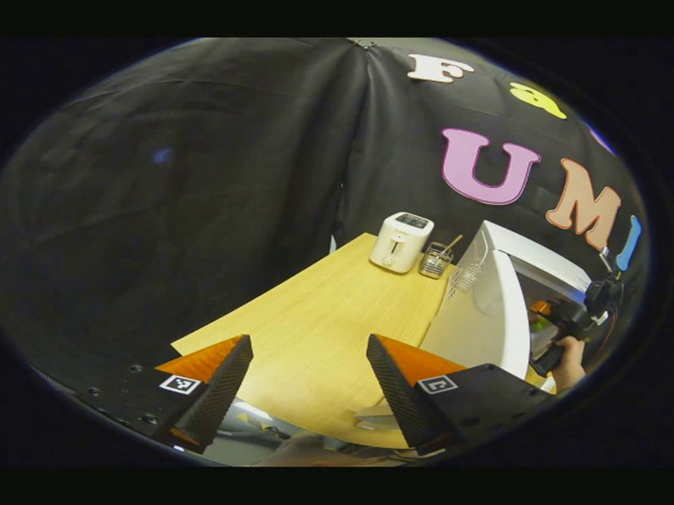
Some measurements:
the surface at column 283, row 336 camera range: 34.8 cm
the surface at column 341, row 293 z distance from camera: 48.9 cm
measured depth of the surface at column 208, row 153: 37.4 cm
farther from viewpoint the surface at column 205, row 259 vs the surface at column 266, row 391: the surface at column 205, row 259
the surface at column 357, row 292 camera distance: 50.5 cm
